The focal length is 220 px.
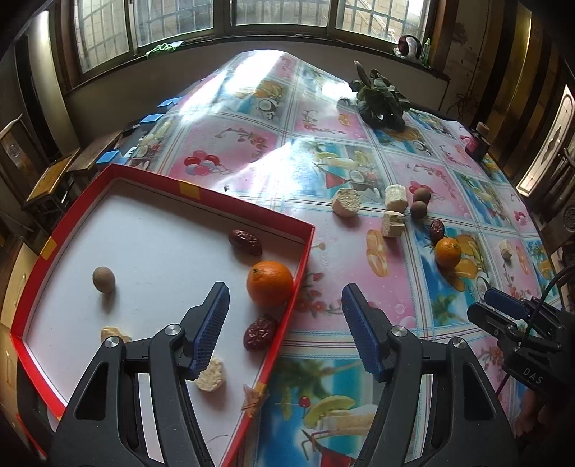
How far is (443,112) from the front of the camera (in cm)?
104.3

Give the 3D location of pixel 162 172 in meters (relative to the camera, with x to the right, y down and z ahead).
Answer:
(-0.153, -0.078, 0.238)

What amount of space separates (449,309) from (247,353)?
195 mm

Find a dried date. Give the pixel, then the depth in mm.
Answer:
(245, 243), 181 mm

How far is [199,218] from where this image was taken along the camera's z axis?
20.4cm

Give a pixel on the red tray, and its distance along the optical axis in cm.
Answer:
(108, 201), 20.4 cm

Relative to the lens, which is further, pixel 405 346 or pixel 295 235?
pixel 295 235

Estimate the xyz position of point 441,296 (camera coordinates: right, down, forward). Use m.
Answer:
(0.159, 0.062, 0.177)

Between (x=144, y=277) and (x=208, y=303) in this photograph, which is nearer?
(x=208, y=303)

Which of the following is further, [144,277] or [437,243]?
[437,243]

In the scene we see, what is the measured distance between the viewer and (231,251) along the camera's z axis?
189 millimetres

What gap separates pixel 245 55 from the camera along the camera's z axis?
39.1cm

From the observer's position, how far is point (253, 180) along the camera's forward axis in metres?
0.258

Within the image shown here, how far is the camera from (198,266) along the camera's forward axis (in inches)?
6.96

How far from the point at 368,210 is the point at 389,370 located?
200 millimetres

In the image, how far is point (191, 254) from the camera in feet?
0.598

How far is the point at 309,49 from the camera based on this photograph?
851mm

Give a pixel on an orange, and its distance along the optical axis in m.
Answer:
(270, 283), 0.146 m

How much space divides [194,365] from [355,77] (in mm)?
1358

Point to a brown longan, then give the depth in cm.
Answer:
(103,279), 13.6 cm

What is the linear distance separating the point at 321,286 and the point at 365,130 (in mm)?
315
